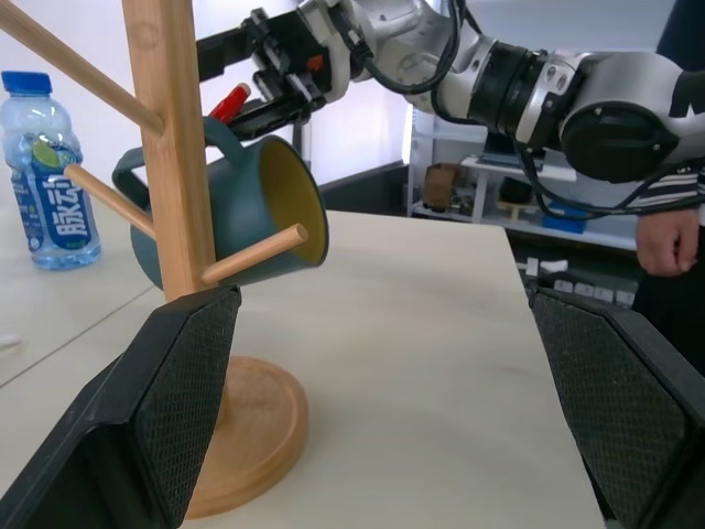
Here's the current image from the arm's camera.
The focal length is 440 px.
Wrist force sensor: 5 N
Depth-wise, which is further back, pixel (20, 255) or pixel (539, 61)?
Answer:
pixel (20, 255)
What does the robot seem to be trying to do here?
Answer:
Hanging a mug on a rack
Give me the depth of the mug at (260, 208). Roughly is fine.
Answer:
222 mm
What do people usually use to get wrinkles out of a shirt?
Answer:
A clothes iron
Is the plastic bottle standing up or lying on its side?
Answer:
Standing upright
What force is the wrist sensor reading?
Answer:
The wrist force sensor reads 5 N.
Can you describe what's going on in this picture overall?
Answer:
A wooden stand with pegs sits on a pale tabletop, with a teal mug that is yellow inside held up beside it by a robot arm. A plastic bottle with a blue label stands to the left, and two dark gripper fingers frame the view at the bottom. Shelves and part of a person can be seen in the background.
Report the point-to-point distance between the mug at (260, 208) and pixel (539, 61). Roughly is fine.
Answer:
233 mm
